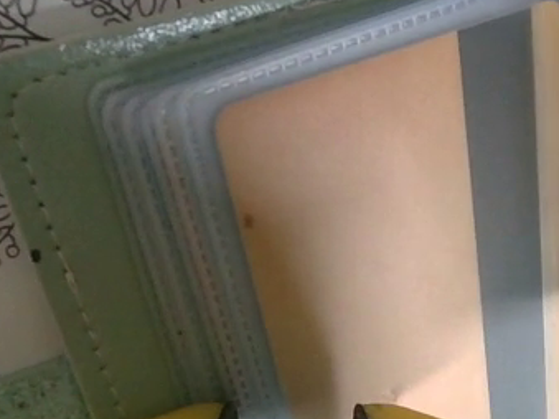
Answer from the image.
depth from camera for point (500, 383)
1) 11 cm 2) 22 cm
1) 11 cm
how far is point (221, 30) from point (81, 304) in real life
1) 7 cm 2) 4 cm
2) 4 cm
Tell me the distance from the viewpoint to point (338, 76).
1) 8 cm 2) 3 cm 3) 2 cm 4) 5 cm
1) 8 cm
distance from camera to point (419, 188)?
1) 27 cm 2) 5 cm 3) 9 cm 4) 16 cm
3) 9 cm
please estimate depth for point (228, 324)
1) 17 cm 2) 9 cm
2) 9 cm
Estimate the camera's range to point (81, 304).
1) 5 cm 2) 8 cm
2) 8 cm
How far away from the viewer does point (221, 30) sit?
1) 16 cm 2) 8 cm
2) 8 cm
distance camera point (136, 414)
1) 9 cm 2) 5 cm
1) 9 cm
